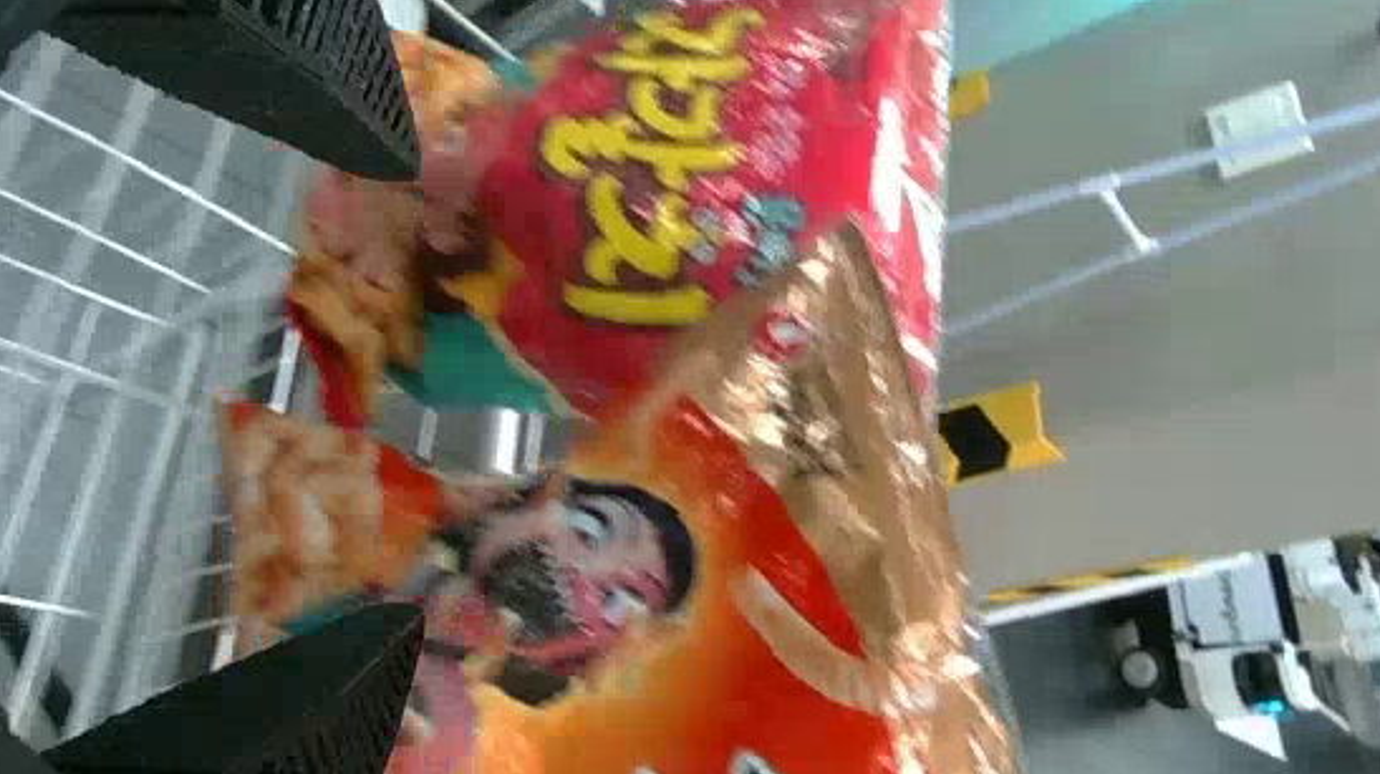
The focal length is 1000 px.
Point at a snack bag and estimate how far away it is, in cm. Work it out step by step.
Location: (700, 139)
Edges: (425, 201), (939, 186)
Span in pixels = √((939 - 425)² + (201 - 186)²) = 514 px
Physical span ≈ 15.2 cm
Depth = focal length × physical span / span in pixels = 1000 × 15.2 / 514 = 29.6 cm
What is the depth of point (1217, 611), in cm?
383.6
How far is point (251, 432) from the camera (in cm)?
27.7
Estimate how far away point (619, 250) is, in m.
0.267
